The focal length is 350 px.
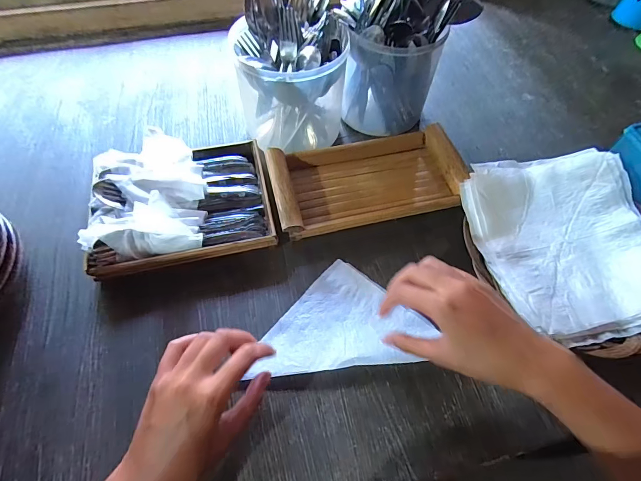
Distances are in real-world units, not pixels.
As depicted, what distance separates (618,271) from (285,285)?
36.7cm

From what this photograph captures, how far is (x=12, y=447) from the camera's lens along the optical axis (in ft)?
1.04

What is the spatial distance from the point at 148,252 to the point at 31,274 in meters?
0.14

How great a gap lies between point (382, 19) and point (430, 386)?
0.40m

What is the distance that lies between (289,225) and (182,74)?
1.281ft

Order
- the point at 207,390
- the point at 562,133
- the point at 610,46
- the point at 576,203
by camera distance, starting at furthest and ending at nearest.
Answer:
the point at 610,46 > the point at 562,133 > the point at 576,203 > the point at 207,390

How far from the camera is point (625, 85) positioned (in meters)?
0.62

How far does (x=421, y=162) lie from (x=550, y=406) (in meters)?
0.33

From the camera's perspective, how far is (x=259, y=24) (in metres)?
0.43

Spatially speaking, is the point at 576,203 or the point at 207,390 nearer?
the point at 207,390

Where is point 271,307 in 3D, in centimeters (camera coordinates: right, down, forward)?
(-5.4, 7.3, 38.9)

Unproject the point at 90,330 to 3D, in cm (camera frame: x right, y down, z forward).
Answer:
(-24.1, 9.5, 37.3)

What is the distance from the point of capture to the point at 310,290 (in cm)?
39.9

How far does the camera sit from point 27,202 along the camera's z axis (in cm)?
45.5

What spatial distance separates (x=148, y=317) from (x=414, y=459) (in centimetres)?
29.9

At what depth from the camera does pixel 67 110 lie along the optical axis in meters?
0.55

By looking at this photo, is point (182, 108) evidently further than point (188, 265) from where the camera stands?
Yes

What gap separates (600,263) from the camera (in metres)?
0.39

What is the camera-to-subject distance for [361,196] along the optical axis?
18.12 inches

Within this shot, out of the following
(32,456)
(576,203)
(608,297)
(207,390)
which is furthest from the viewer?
(576,203)

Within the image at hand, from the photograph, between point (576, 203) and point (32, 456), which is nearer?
point (32, 456)

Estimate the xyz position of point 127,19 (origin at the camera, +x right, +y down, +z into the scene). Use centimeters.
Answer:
(-34.8, -39.9, 64.3)

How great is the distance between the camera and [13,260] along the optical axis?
37.6cm
